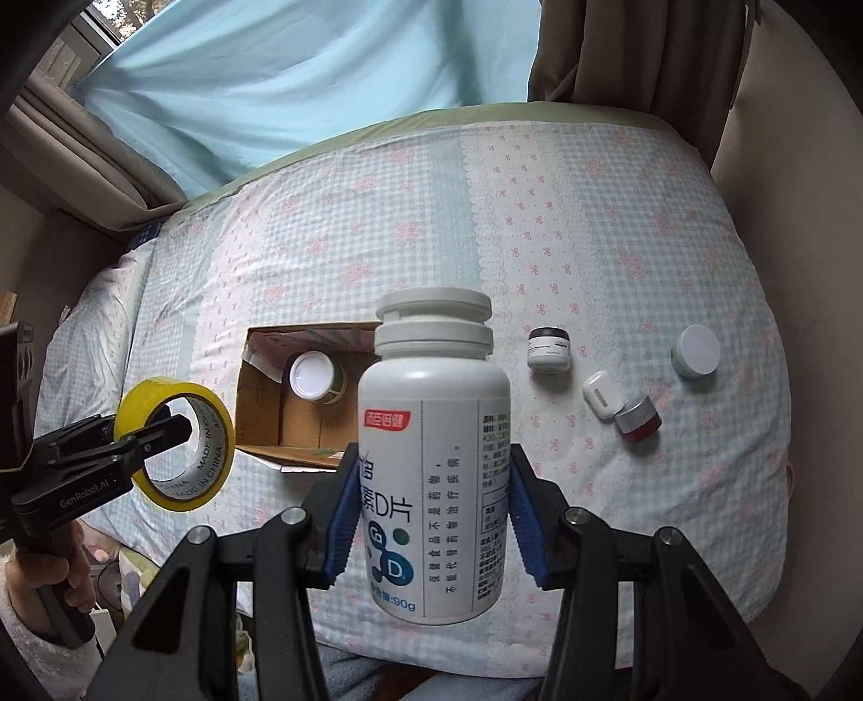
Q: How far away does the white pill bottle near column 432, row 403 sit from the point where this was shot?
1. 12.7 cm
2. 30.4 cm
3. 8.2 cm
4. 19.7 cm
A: 3
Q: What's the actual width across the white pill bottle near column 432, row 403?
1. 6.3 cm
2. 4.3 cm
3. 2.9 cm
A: 2
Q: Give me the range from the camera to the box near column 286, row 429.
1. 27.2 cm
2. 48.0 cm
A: 2
